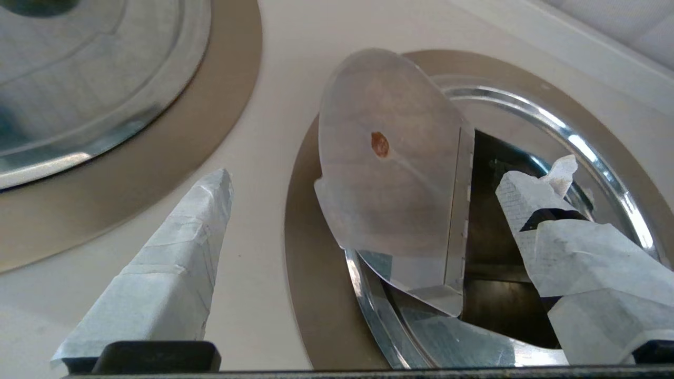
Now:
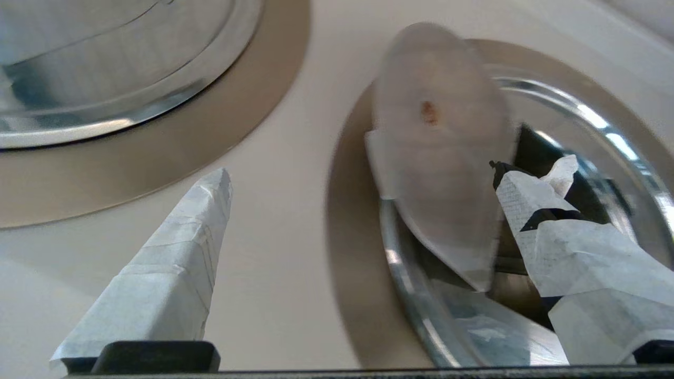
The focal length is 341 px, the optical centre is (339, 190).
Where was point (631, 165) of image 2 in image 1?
[593, 166]
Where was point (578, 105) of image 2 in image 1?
[537, 109]
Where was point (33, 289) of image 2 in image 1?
out of view
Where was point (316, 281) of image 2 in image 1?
[276, 313]
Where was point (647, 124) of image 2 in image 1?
[604, 122]
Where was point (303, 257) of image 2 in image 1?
[261, 288]
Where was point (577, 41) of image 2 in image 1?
[532, 45]
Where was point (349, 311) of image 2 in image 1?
[312, 342]
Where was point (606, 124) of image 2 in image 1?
[566, 126]
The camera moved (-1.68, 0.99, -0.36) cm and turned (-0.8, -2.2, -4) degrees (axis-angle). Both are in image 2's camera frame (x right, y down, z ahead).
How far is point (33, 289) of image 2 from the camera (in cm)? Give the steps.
In image 1: out of view, so can't triangulate
Depth by eye ≈ 13.6 cm
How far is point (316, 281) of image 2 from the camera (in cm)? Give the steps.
In image 1: (276, 313)
Lens distortion: small
Corrected for the turn = (276, 313) rotated by (0.8, 2.2, 4) degrees = (282, 303)
Parallax in x = 282 - 316 = -34 px
Pixels from centre = 282 - 339 = -57 px
Depth = (focal length · move right - pixels from centre · move ahead) / parallax = (341 · (-1.68) - (-57) · (-0.36)) / (-34) = (-572.88 - 20.52) / (-34) = -593.4 / (-34) = 17.5 cm
